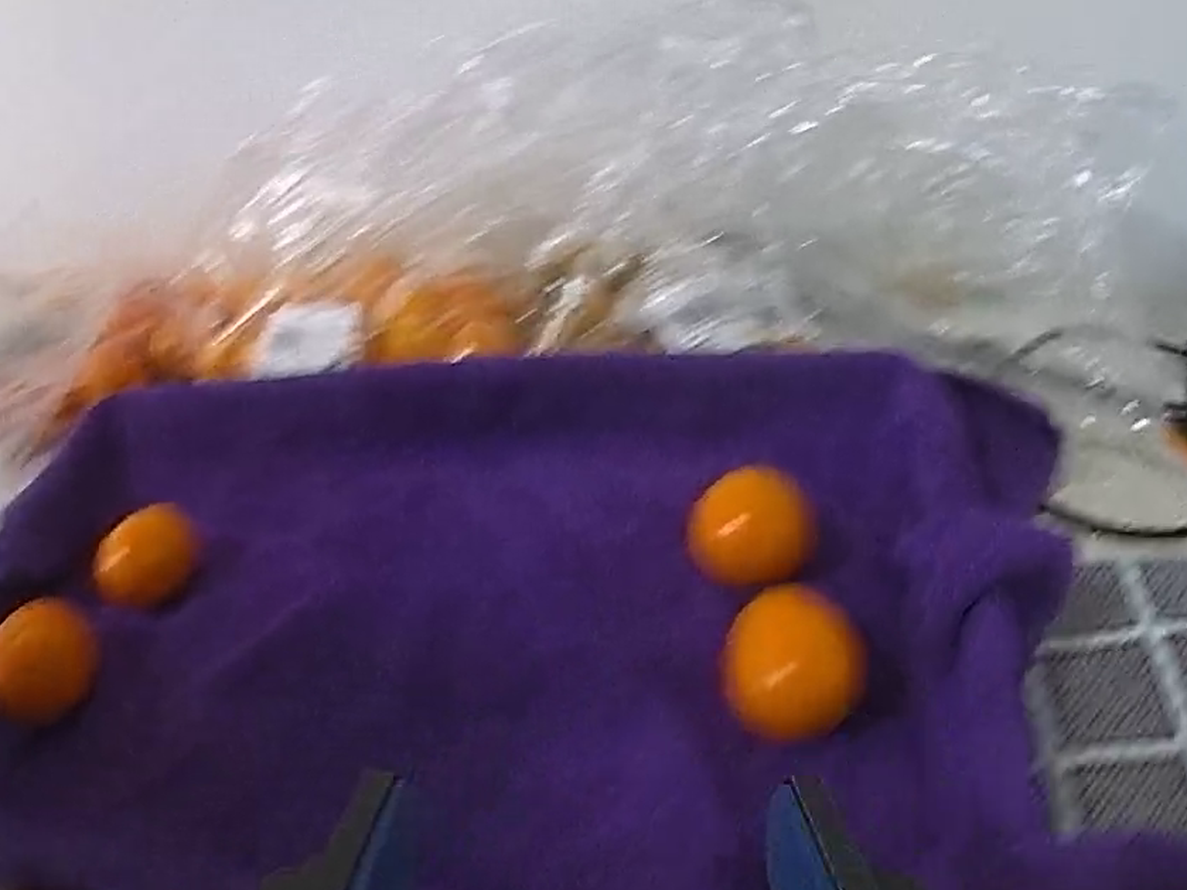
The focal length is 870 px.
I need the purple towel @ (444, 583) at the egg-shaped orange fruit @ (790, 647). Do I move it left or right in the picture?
right
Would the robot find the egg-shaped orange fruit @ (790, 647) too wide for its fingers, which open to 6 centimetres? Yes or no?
no
